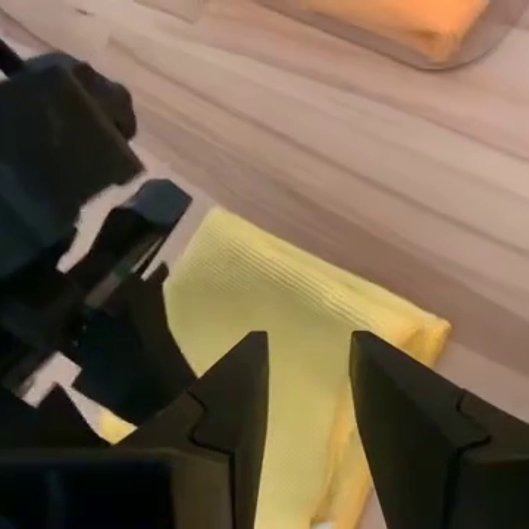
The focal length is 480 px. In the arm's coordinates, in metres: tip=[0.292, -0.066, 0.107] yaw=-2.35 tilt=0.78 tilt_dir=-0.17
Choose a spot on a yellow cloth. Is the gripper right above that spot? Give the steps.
Yellow cloth: at (247, 285)
Where the gripper would land: (427, 368)
Offset right in the image ≈ -0.088 m
Offset up in the image ≈ 0.045 m
Image right, in the arm's axes = (cos(yaw), sin(yaw)) = (cos(-2.35), sin(-2.35)) = (-0.703, -0.711)
Image up, in the arm's axes = (-sin(yaw), cos(yaw)) = (0.711, -0.703)
Move = offset right × image right + offset up × image up = -0.088 × (-0.703, -0.711) + 0.045 × (0.711, -0.703) = (0.094, 0.031) m
Goal = tip + move = (0.292, -0.066) + (0.094, 0.031) = (0.386, -0.035) m
Distance to move = √(0.094² + 0.031²) = 0.099 m
Lined up (within 0.02 m)? 0.099 ≥ 0.02, so no
